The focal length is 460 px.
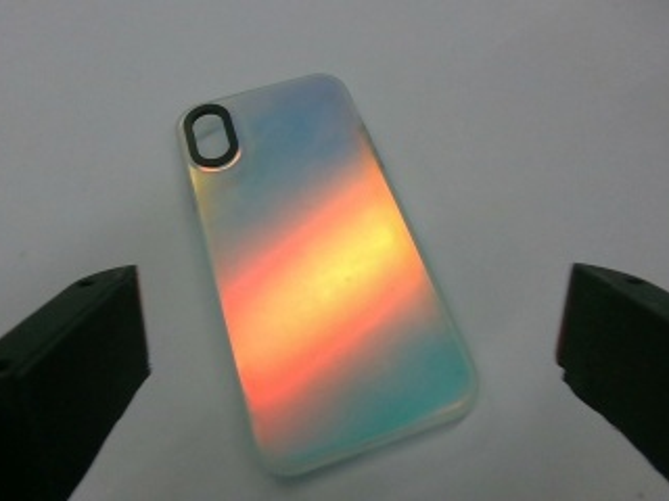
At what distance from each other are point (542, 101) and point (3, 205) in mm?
235

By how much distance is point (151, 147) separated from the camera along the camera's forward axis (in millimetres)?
190

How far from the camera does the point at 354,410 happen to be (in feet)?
0.48

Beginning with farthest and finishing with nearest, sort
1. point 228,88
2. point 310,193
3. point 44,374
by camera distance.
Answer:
point 228,88
point 310,193
point 44,374

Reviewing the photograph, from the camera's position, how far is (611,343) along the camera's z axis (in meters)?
0.08

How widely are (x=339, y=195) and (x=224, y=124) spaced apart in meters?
0.06

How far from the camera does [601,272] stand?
8.6 cm

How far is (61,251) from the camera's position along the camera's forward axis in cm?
16.6

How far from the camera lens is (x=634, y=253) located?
0.18 meters

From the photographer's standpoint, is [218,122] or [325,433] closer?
[325,433]

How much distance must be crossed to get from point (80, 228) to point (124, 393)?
0.365ft

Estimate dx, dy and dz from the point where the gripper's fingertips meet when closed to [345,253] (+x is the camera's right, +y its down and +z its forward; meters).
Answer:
(-0.001, -0.006, 0.058)

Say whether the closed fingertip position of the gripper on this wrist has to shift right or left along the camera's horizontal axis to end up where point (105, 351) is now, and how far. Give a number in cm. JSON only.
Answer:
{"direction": "left", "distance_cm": 4.5}

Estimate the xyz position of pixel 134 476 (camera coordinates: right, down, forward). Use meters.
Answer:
(-0.061, 0.069, 0.134)

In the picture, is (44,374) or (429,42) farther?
(429,42)

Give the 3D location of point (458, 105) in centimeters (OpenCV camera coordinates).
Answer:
(5.6, -6.6, 20.8)

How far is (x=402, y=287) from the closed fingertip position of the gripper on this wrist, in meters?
0.06

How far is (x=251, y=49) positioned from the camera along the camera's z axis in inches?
8.63

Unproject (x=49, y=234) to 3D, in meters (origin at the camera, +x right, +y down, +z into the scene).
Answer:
(-0.110, -0.006, 0.169)

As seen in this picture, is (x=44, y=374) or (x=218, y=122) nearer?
(x=44, y=374)

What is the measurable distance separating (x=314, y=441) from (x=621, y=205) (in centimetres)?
15.1

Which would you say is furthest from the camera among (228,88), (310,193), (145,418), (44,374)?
(228,88)

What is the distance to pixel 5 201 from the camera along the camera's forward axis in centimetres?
17.4

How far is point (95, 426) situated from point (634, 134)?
230mm

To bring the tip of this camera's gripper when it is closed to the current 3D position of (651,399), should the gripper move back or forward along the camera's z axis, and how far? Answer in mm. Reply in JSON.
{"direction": "back", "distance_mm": 40}

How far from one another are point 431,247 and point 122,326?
4.75 inches

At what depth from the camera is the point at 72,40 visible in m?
0.22
